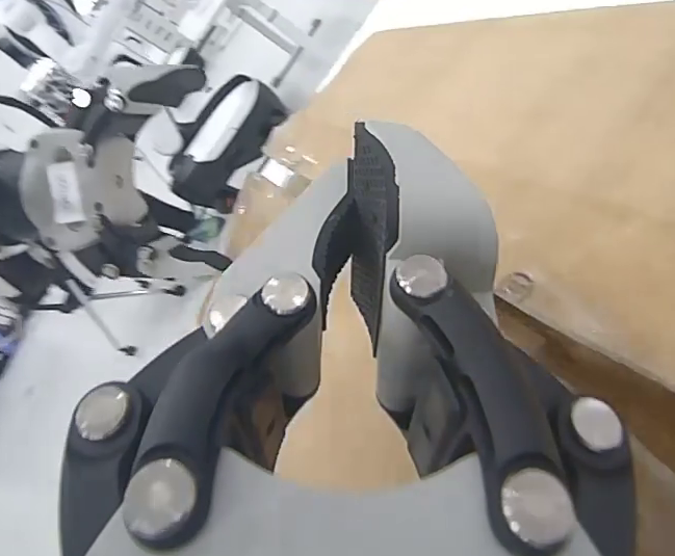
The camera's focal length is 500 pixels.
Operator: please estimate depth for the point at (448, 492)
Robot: 6.2 cm, roughly.
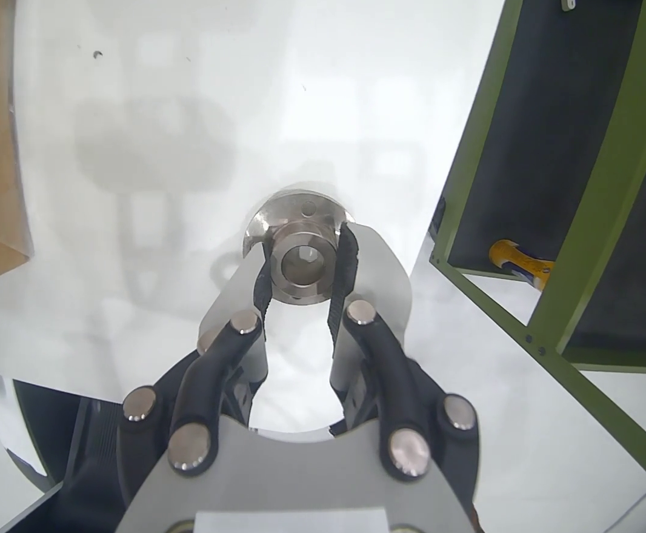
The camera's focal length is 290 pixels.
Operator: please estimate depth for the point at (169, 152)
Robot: 12.9 cm, roughly.
